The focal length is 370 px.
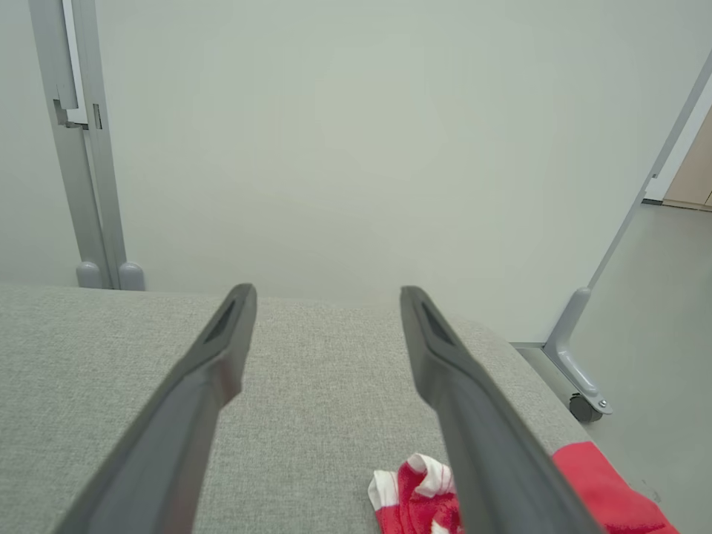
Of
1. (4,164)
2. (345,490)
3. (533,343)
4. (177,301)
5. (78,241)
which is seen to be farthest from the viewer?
(533,343)

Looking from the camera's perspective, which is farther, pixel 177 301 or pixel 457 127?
pixel 457 127

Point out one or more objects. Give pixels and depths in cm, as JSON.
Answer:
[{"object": "post", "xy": [89, 186], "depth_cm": 53.3}]

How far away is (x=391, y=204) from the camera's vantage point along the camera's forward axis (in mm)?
648

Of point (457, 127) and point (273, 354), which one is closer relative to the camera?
point (273, 354)

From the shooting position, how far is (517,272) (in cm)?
77.6

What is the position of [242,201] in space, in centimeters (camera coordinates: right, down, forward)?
(-18.7, -10.9, 59.2)

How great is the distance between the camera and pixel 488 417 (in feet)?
0.23

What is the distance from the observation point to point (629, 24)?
0.58m

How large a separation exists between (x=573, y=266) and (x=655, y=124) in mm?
285

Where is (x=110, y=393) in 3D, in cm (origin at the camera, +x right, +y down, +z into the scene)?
(-16.7, 8.7, 23.2)

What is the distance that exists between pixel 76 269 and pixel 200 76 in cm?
39.8

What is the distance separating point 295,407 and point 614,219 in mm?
759

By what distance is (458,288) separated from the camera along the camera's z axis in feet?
2.52

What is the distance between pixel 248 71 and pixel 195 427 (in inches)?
21.63

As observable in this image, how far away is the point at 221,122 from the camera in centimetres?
52.7

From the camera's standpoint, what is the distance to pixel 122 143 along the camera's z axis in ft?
1.68

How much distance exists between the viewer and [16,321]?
272mm
